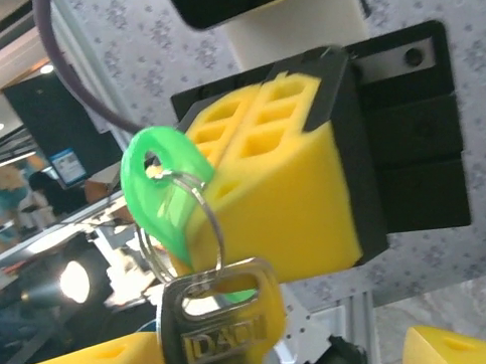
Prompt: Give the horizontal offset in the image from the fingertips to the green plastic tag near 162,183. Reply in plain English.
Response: 2.2 cm to the left to line up with the green plastic tag near 162,183.

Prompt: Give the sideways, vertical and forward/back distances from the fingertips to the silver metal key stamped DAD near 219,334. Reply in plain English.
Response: The silver metal key stamped DAD near 219,334 is 1.2 cm to the left, 1.8 cm up and 1.4 cm back.

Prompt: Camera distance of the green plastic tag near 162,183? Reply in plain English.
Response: Looks like 7.2 cm.

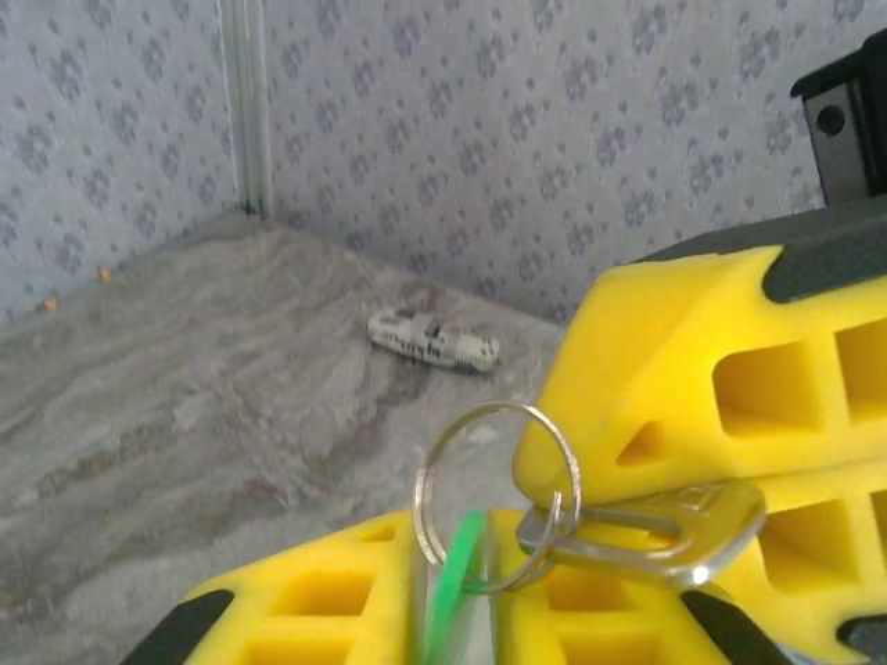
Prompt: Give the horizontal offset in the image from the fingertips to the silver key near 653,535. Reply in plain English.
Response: 2.2 cm to the right to line up with the silver key near 653,535.

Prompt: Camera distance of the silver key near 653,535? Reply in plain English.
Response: Looks like 6.2 cm.

